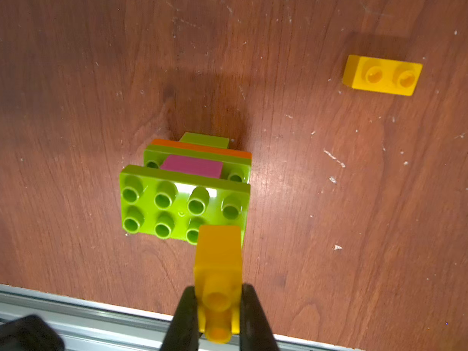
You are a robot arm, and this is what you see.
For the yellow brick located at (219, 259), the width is 1.6 cm.
